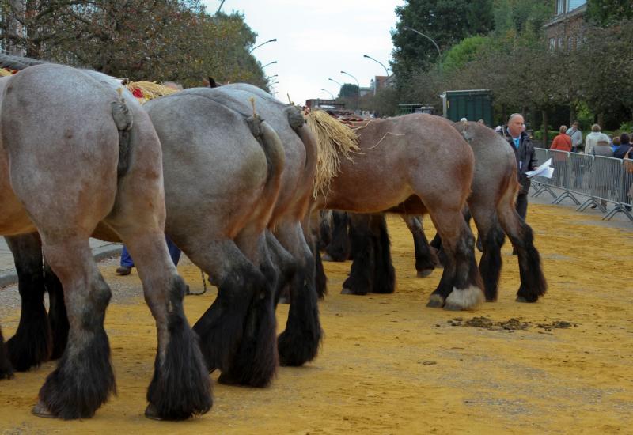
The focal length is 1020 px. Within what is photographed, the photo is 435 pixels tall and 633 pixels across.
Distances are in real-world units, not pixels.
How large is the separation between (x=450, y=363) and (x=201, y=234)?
8.11 feet

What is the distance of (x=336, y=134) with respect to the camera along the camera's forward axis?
11203 mm

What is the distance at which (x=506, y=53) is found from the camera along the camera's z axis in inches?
2196

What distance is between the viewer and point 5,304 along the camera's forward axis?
1041cm

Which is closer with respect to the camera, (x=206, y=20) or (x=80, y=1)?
(x=80, y=1)

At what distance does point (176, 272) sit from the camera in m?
5.88

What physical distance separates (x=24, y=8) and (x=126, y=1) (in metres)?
2.46

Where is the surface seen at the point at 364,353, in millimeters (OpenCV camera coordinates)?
(387, 1096, 8281)

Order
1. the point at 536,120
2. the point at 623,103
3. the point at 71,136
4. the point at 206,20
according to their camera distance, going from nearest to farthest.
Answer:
1. the point at 71,136
2. the point at 206,20
3. the point at 623,103
4. the point at 536,120

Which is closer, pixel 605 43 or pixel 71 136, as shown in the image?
pixel 71 136

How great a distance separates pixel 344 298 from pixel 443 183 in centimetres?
193

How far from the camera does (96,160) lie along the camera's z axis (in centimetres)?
550

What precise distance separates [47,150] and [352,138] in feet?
20.8

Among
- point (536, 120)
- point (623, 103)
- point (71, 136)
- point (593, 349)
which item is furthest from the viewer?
point (536, 120)

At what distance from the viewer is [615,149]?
2505 centimetres

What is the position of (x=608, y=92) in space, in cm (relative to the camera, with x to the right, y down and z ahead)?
(1076, -459, 3772)

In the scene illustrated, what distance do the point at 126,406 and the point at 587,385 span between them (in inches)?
128

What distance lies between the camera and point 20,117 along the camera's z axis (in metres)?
5.55

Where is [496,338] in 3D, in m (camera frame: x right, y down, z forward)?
(1.63, 1.09, 9.30)

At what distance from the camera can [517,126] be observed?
16.3 metres

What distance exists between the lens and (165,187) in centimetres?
651

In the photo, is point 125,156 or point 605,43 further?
point 605,43

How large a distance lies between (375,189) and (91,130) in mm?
6164
